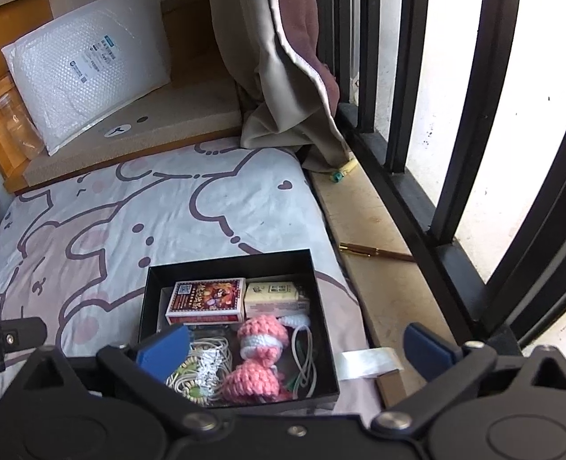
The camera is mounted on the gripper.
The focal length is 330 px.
Distance of the spot at pixel 394,258 from camera < 0.2 metres? Write 1 for yes and 0 for no. Answer: 0
Find the distance between the spot at pixel 133,98 and the camera. A rough figure will do. Answer: ~0.76 metres
The spot at pixel 511,66 vs the spot at pixel 166,300, which is nearer the lens? Answer: The spot at pixel 511,66
I'd like the distance from the camera to the spot at pixel 51,184. A rough figure will do. Answer: ~0.65 metres
Compare the spot at pixel 256,89 with the spot at pixel 413,166: which one is closer to the camera? Answer: The spot at pixel 413,166
